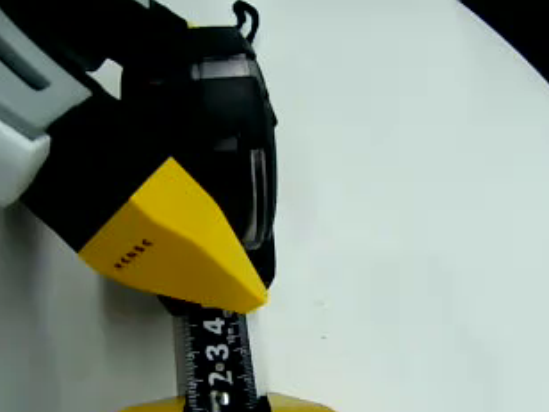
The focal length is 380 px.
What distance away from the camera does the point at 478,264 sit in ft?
0.555

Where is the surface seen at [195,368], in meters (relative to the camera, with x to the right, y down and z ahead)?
(-0.024, 0.052, 0.111)

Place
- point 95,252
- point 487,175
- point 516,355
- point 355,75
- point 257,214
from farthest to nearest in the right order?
point 355,75 > point 487,175 > point 516,355 > point 257,214 > point 95,252

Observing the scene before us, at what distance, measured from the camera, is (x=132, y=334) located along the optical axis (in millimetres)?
132

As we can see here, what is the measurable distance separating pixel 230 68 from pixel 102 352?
0.112 meters

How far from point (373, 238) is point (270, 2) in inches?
10.03

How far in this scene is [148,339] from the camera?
0.132m

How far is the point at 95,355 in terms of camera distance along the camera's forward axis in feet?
0.409

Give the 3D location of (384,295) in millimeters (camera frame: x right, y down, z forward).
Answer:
(48, 37, 155)

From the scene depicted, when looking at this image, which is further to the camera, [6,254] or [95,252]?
[6,254]

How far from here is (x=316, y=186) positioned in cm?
18.6

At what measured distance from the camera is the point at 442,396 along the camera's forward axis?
0.425 feet

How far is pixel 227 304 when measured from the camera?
3.98 inches

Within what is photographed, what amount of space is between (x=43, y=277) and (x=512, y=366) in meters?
0.217

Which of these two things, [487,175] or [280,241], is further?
[487,175]

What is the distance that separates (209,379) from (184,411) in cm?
1.8

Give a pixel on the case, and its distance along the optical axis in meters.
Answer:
(225,140), 0.096 meters

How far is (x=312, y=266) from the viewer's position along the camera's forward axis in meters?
0.159
